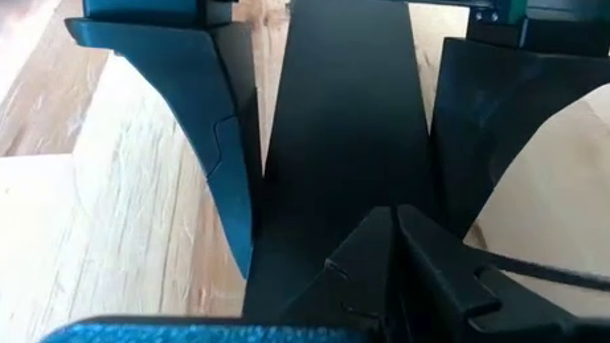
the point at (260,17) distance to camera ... 9.7 inches
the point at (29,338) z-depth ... 5.5 inches
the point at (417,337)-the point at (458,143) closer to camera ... the point at (417,337)
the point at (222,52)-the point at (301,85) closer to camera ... the point at (222,52)
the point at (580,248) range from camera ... 6.0 inches
